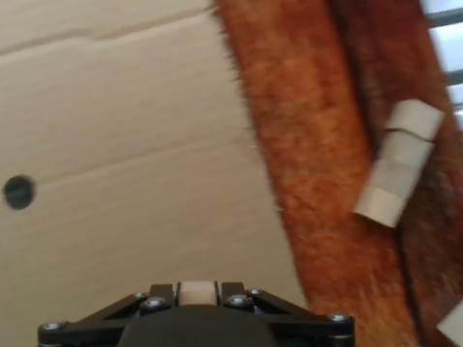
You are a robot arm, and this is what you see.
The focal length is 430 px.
Query: Quick one: the block located at 417,119 wider than 38 millimeters?
Options: Yes | No
Result: No
Query: Looking at this image, is the cardboard located at 106,116 placed to the right or the left of the block located at 417,119?
Options: left | right
Result: left
